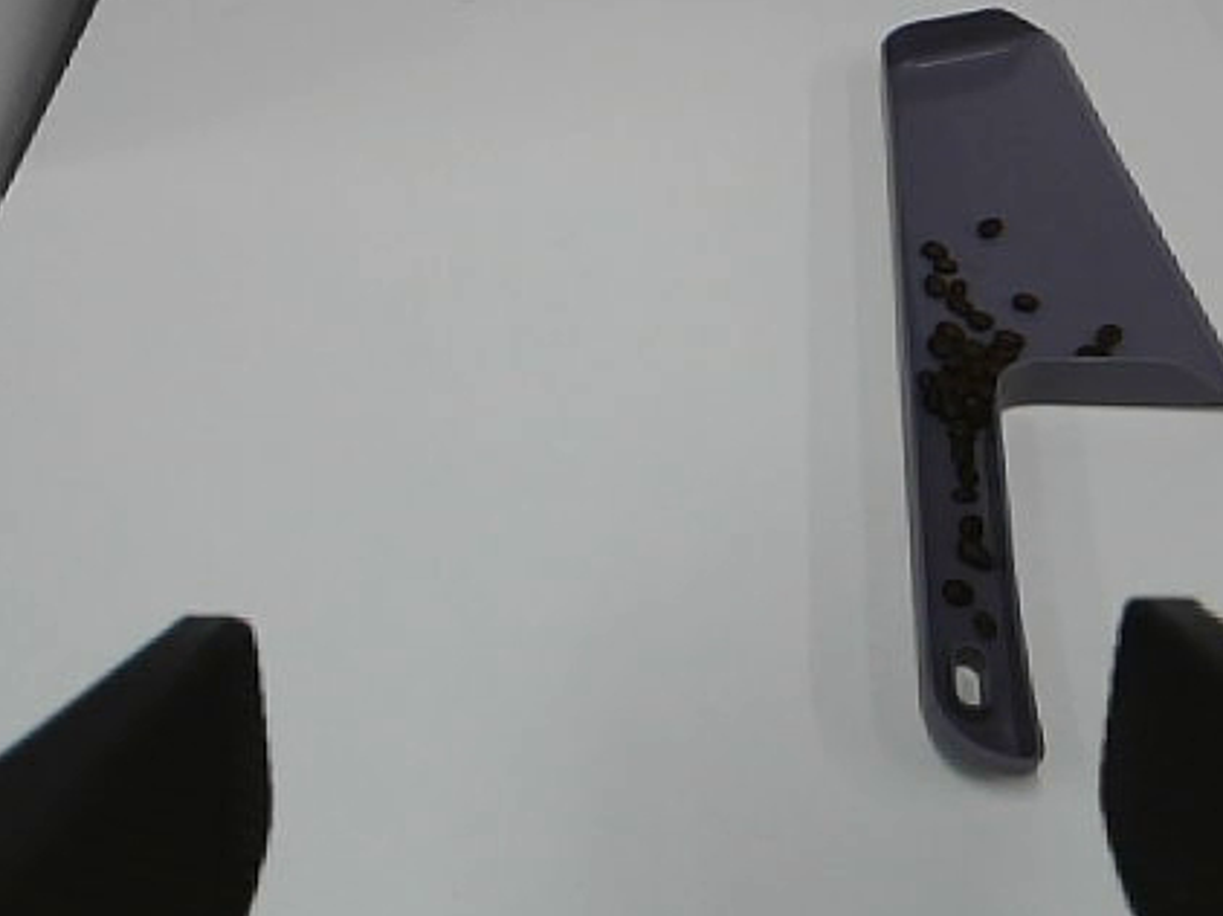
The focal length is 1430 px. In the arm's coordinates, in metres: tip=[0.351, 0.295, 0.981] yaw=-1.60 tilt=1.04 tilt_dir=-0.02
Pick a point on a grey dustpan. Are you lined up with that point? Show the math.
Grey dustpan: pixel (1033, 233)
Where the gripper would land, going straight down: below the picture
Offset right in the picture ≈ 0.132 m
Offset up in the picture ≈ 0.303 m
Picture right, in the arm's axes = (cos(yaw), sin(yaw)) = (cos(-1.60), sin(-1.60)) = (-0.029, -1.000)
Picture up, in the arm's axes = (-sin(yaw), cos(yaw)) = (1.000, -0.029)
Move = offset right * picture right + offset up * picture up = 0.132 * (-0.029, -1.000) + 0.303 * (1.000, -0.029) = (0.299, -0.141) m
Target = tip + move = (0.351, 0.295) + (0.299, -0.141) = (0.650, 0.154) m
Length of the move = sqrt(0.299^2 + (-0.141)^2) = 0.331 m
Lined up (within 0.02 m)? 0.331 >= 0.02, so no
